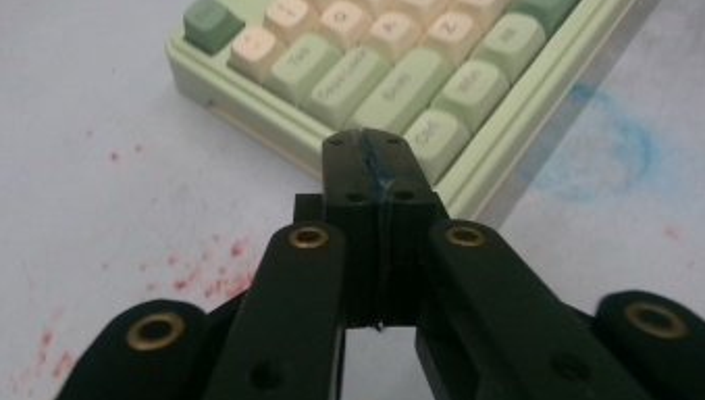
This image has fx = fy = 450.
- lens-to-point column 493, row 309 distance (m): 0.063
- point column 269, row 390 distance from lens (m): 0.051
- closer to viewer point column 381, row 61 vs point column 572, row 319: point column 572, row 319
